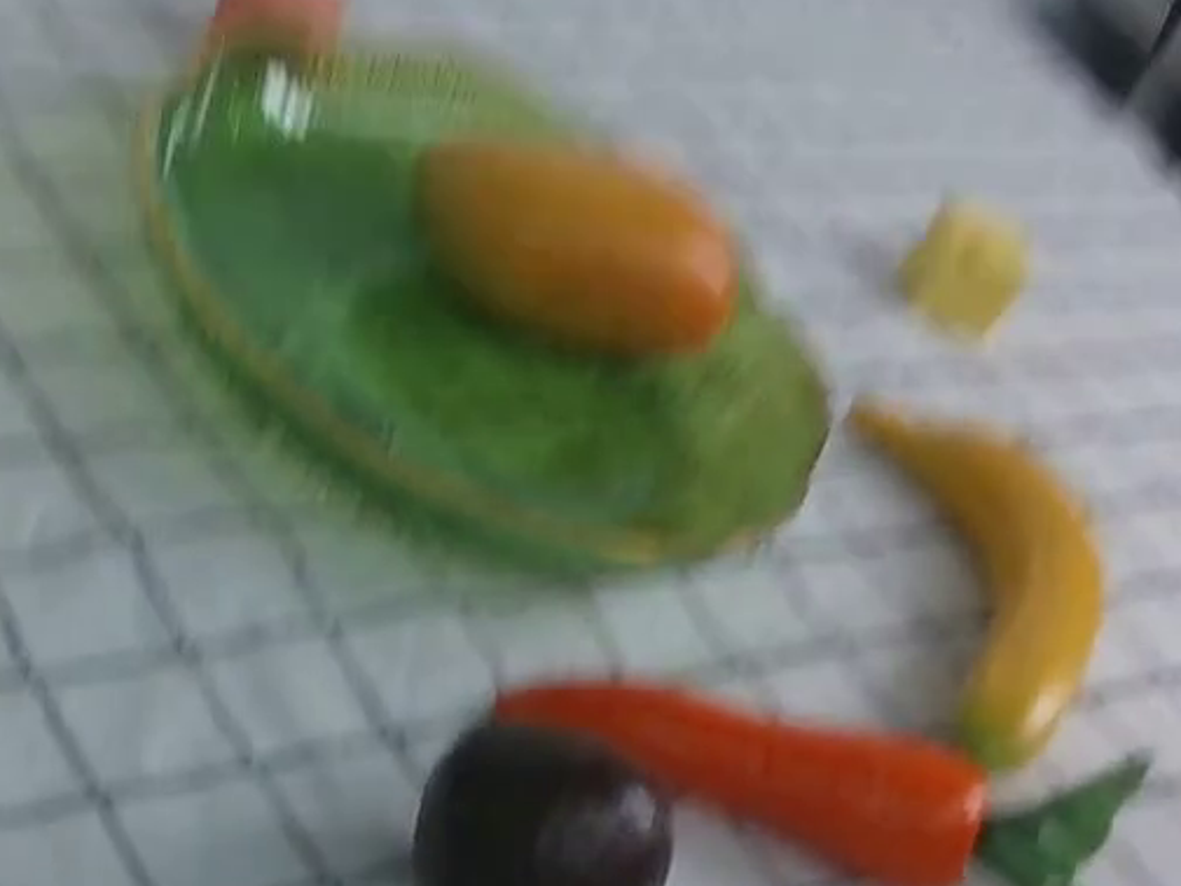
At a constant speed, which of the yellow foam cube @ (971, 255) or the red-orange carrot would the camera reach later if heading straight for it?

The yellow foam cube.

Suppose you list the objects from nearest to farthest relative to the camera. Is the yellow foam cube @ (971, 255) listed earlier than the red-orange carrot?

No.

In a list sorted by decreasing x-coordinate, would an object exactly at the image centre come after or before the curved yellow toy banana?

After.

If a gradient fades the image to black at its bottom edge, which of the yellow foam cube @ (971, 255) or the curved yellow toy banana would be dimmed more?

The curved yellow toy banana.

